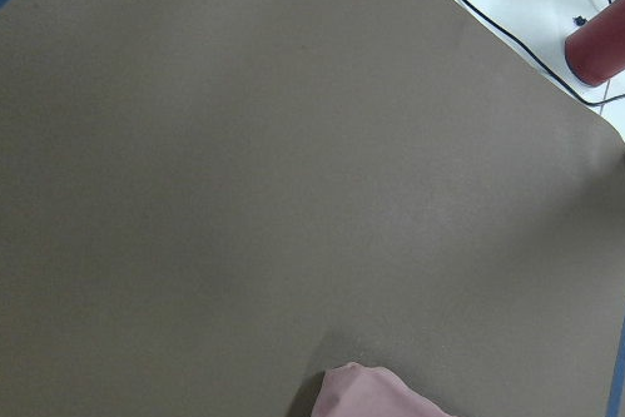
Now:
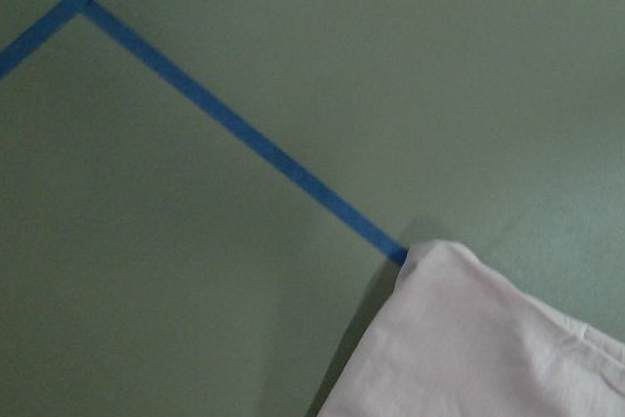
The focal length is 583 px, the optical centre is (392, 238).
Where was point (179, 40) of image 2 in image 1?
out of view
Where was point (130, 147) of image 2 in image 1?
out of view
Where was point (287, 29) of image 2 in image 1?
out of view
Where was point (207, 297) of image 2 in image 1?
out of view
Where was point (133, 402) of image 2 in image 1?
out of view
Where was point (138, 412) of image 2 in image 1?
out of view
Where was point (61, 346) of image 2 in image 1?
out of view
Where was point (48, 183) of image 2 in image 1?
out of view
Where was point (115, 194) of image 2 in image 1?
out of view
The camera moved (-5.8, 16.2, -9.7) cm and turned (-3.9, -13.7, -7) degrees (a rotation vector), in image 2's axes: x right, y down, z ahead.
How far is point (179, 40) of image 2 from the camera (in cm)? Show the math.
Same point in image 1: out of view, so can't triangulate
Estimated depth ≈ 31.3 cm
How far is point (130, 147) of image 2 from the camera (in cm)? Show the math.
Same point in image 1: out of view, so can't triangulate
Estimated depth ≈ 29.5 cm
